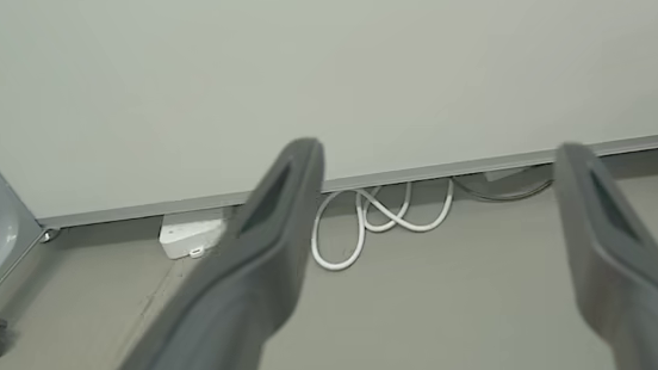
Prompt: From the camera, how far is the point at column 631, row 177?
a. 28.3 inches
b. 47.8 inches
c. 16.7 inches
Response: a.

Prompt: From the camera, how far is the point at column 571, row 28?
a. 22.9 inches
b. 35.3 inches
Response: a.

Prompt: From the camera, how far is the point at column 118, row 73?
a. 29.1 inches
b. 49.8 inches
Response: a.

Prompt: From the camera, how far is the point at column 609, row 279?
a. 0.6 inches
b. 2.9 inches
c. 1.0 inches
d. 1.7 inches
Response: b.

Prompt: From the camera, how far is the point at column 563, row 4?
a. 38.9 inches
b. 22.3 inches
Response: b.

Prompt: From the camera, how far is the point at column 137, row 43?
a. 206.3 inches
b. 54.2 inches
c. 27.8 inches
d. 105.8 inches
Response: c.

